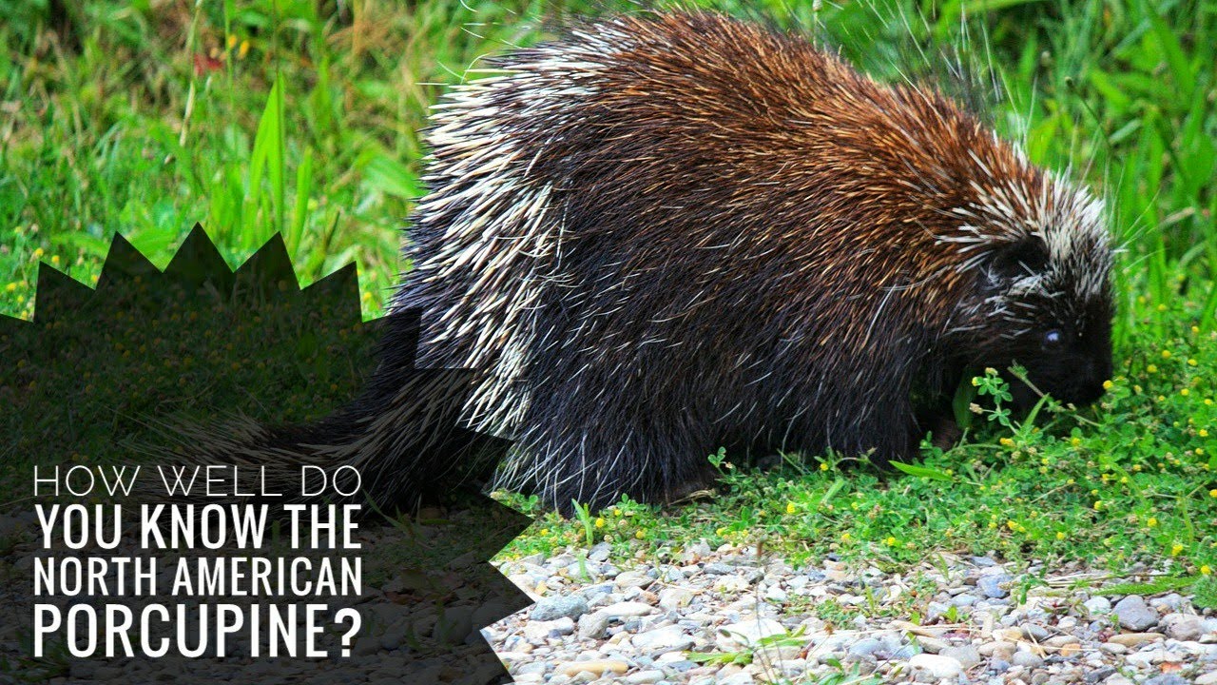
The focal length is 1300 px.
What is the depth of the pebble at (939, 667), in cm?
280.1
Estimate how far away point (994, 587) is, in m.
3.211
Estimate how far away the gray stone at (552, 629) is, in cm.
312.3
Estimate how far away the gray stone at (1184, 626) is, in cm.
292.8
